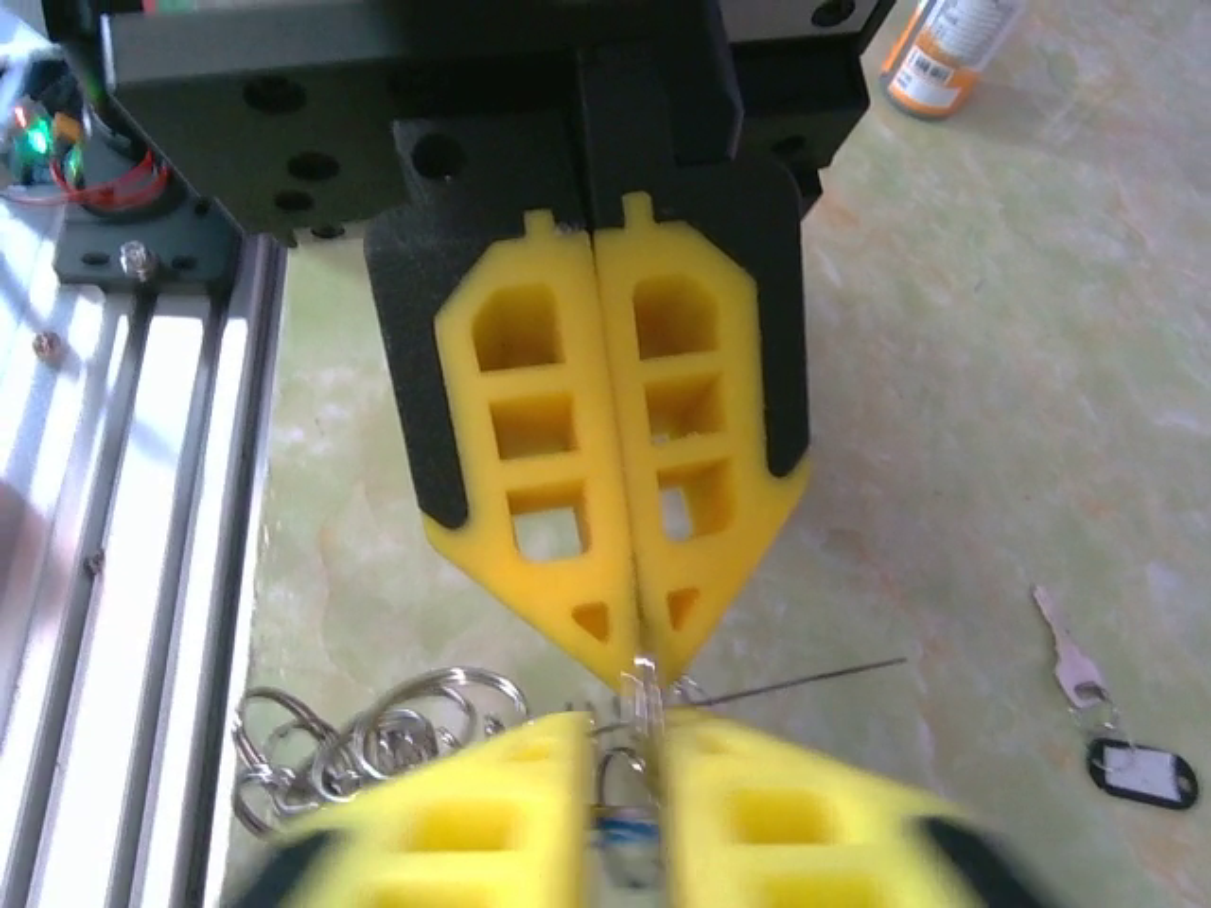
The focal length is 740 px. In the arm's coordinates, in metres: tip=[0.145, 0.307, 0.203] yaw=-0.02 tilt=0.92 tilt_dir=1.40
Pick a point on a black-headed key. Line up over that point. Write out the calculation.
Black-headed key: pixel (1140, 772)
Going straight down, the gripper lands at: (527, 803)
Error right in the picture ≈ 0.248 m
Error up in the picture ≈ 0.007 m
Picture right, in the arm's axes = (cos(yaw), sin(yaw)) = (cos(-0.02), sin(-0.02)) = (1.000, -0.020)
Picture up, in the arm's axes = (-sin(yaw), cos(yaw)) = (0.020, 1.000)
Move = error right · picture right + error up · picture up = 0.248 · (1.000, -0.020) + 0.007 · (0.020, 1.000) = (0.248, 0.002) m
New position = tip + move = (0.145, 0.307) + (0.248, 0.002) = (0.393, 0.309) m
Length of the move = √(0.248² + 0.002²) = 0.248 m
Lined up to begin with (within 0.02 m)? 0.248 ≥ 0.02, so no
